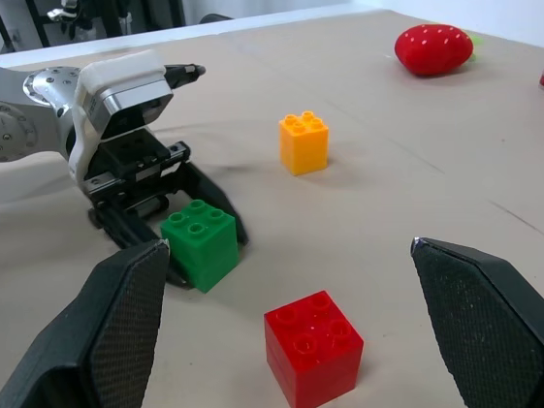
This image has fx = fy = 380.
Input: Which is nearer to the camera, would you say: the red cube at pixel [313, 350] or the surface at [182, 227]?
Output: red cube at pixel [313, 350]
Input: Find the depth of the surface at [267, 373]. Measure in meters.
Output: 0.177
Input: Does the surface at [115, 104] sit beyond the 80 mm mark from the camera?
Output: yes
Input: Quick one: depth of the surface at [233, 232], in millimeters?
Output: 219
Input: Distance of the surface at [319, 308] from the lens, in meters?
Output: 0.161
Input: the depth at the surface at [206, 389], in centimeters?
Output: 17.1
